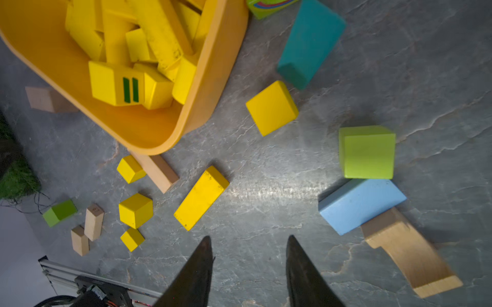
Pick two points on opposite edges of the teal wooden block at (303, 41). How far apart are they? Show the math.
Actual span ~ 2.9 cm
Edges: (290, 33), (327, 56)
Apparent span = sqrt((327 - 290)**2 + (56 - 33)**2) = 44 px
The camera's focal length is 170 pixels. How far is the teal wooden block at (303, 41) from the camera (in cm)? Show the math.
Depth = focal length * actual span / apparent span = 170 * 2.9 / 44 = 11.2 cm
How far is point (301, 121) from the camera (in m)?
0.16
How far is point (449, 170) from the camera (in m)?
0.13
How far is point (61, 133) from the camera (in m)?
0.30
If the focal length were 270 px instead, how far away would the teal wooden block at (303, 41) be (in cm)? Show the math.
Depth = focal length * actual span / apparent span = 270 * 2.9 / 44 = 17.8 cm
